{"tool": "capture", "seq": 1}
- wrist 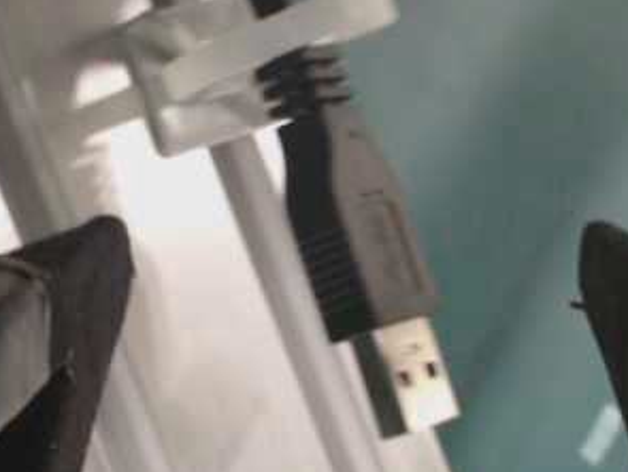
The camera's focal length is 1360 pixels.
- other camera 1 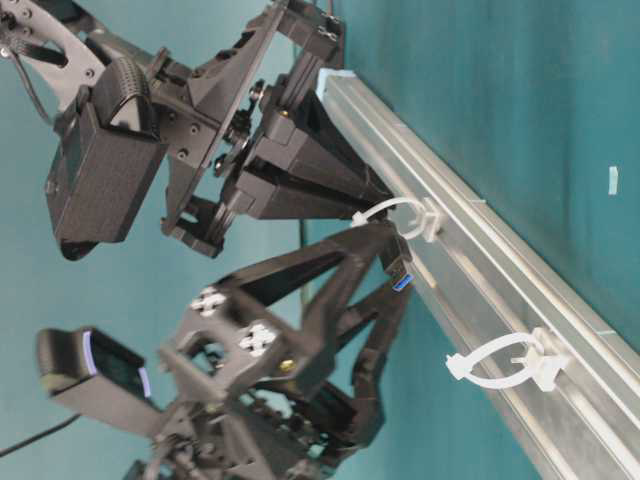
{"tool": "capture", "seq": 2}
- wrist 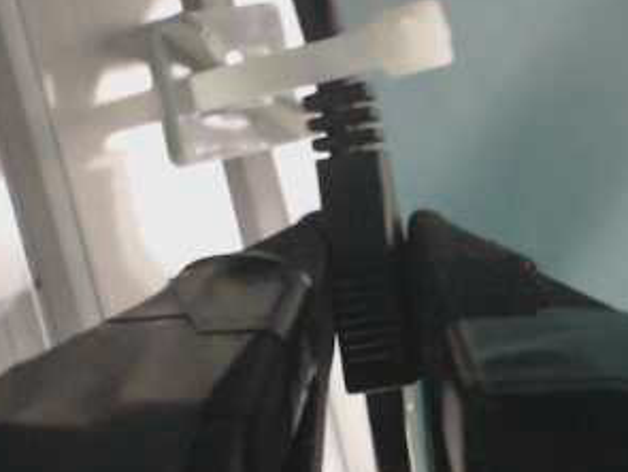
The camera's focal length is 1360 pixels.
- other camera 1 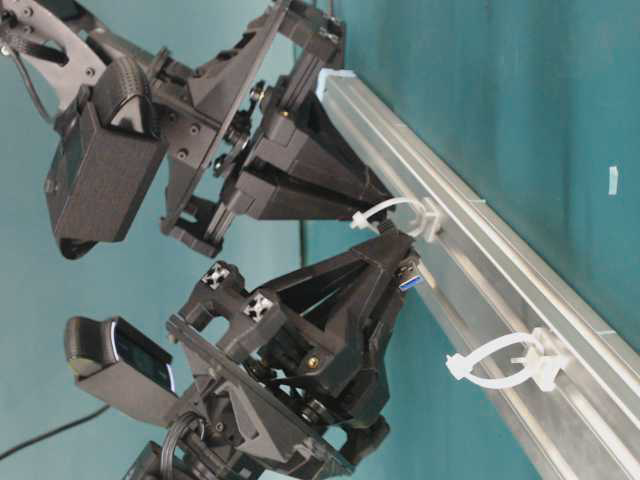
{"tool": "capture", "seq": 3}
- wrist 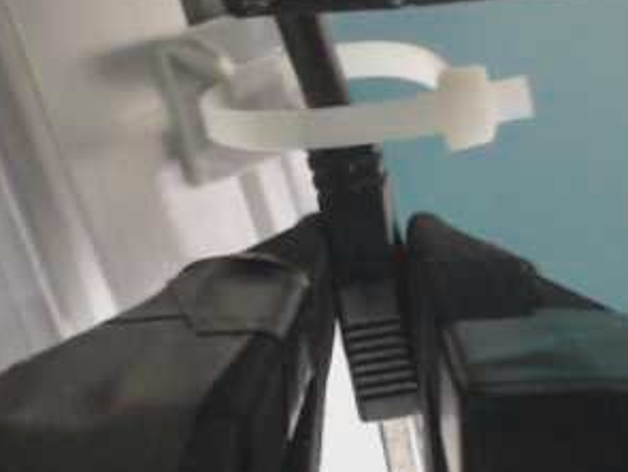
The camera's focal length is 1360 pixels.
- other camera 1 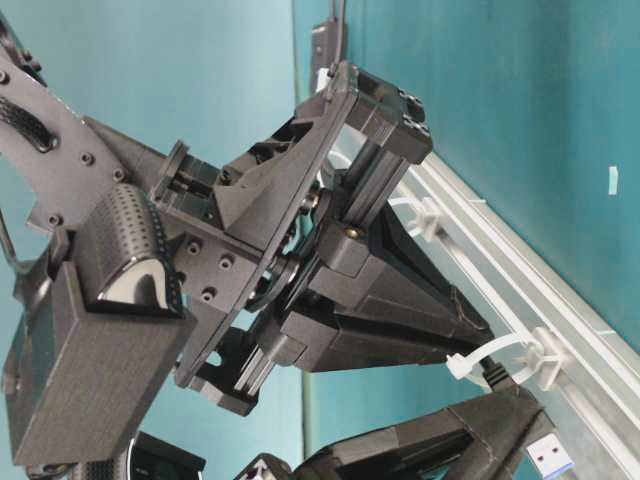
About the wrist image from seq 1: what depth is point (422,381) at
16.0 centimeters
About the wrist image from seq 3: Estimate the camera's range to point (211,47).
17.0 centimeters
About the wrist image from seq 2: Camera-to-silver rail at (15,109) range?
16.7 centimeters
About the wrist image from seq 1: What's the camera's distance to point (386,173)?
16.4 centimeters
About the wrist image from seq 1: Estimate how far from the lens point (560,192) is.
25.5 centimeters
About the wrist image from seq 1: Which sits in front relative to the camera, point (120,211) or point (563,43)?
point (120,211)
